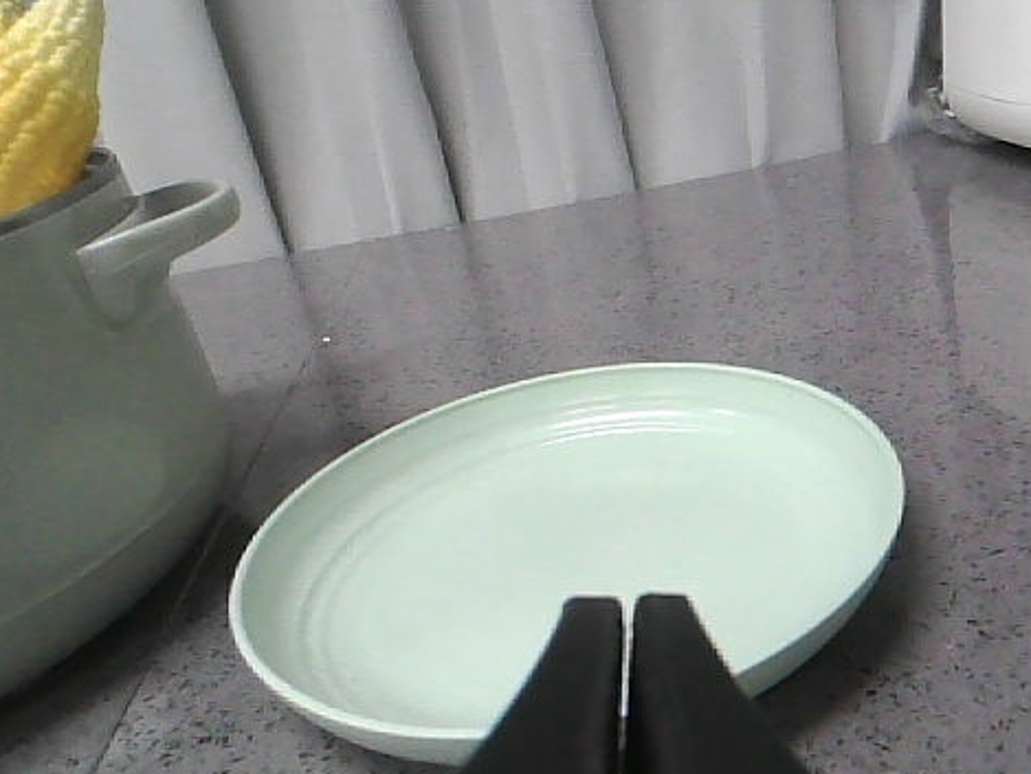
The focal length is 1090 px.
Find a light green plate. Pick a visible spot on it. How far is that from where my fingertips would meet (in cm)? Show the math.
Where the fingertips would meet: at (628, 680), depth ~ 12.0 cm
Light green plate: at (396, 596), depth ~ 33.8 cm
Ahead = object depth - fingertip depth = 33.8 - 12.0 = 21.8 cm
Right of the fingertips ~ -7.1 cm
Down from the fingertips ~ 2.8 cm
Distance = sqrt(ahead**2 + right**2 + down**2) = sqrt(21.8**2 + (-7.1)**2 + 2.8**2) = 23.1 cm
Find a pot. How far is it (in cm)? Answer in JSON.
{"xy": [73, 410], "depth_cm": 31.9}
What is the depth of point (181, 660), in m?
0.341
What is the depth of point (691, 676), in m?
0.097
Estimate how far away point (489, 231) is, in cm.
75.8
